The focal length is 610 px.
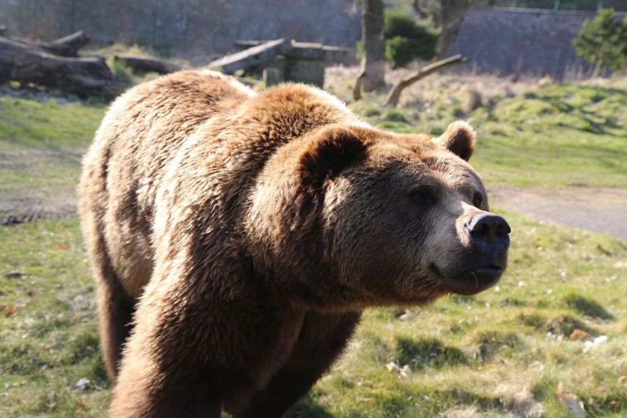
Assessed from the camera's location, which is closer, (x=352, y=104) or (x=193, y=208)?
(x=193, y=208)

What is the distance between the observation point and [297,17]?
118 feet

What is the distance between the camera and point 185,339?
10.7ft

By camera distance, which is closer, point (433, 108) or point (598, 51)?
point (433, 108)

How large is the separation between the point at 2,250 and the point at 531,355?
5422mm

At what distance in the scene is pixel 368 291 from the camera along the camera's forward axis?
3293 millimetres

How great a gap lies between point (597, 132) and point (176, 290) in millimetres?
17914

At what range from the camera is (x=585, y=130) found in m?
18.5

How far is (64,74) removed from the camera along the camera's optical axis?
1481 centimetres

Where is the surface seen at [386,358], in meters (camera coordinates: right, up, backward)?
(0.64, -1.31, -5.39)

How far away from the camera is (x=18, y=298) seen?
559 centimetres

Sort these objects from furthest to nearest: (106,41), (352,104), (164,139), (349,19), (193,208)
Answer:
(349,19) > (106,41) > (352,104) > (164,139) > (193,208)

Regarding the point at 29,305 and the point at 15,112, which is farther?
the point at 15,112

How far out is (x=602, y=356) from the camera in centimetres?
534

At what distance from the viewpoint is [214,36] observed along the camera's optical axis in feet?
104

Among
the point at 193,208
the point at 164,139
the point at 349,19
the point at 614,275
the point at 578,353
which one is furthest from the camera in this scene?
the point at 349,19

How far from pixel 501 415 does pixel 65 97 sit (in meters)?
13.0

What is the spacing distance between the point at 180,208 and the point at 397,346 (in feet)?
8.99

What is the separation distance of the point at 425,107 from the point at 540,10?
22.9m

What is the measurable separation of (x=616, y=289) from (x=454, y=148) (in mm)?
4404

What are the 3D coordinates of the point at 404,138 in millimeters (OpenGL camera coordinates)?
(532, 410, -3580)

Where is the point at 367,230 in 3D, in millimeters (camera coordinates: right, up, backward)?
(279, -110, -3184)

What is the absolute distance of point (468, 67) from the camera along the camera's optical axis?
1369 inches
